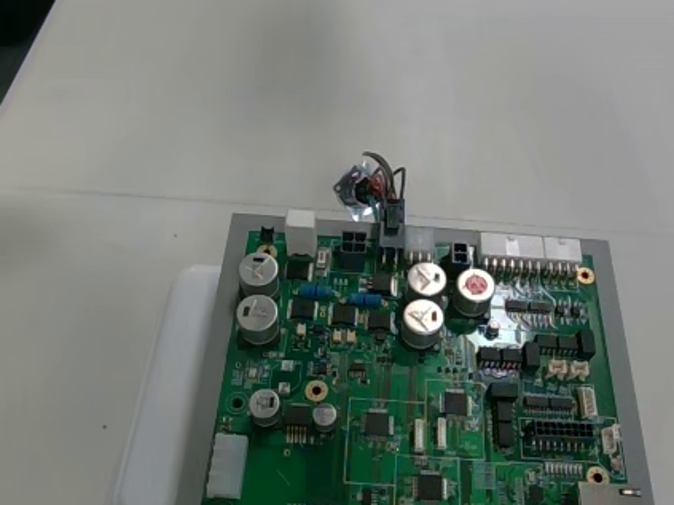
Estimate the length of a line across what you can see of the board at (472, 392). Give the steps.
Physical size ≈ 17.1 cm
Edges: (222, 380), (614, 399)
Size in the image = √((614 − 222)² + (399 − 380)²) = 392 px
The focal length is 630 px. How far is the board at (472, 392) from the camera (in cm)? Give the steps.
Depth = focal length × physical size ÷ size in the image = 630 × 17.1 ÷ 392 = 27.5 cm
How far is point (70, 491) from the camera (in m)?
0.375
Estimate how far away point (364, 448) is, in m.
0.259
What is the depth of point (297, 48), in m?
0.612
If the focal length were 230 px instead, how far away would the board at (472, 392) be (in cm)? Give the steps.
Depth = focal length × physical size ÷ size in the image = 230 × 17.1 ÷ 392 = 10.0 cm
